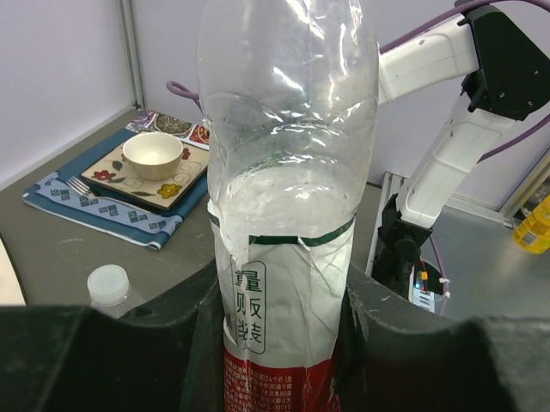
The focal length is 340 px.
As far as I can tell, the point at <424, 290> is 61.0 cm from the camera.
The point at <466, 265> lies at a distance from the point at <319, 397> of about 68.3 cm.
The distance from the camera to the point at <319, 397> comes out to 9.1 cm.
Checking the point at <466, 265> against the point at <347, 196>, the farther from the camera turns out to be the point at <466, 265>.
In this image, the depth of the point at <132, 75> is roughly 91.8 cm.
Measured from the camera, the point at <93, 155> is 74.5 cm away.
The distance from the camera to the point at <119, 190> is 65.7 cm.
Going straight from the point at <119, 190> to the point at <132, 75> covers 43.0 cm.
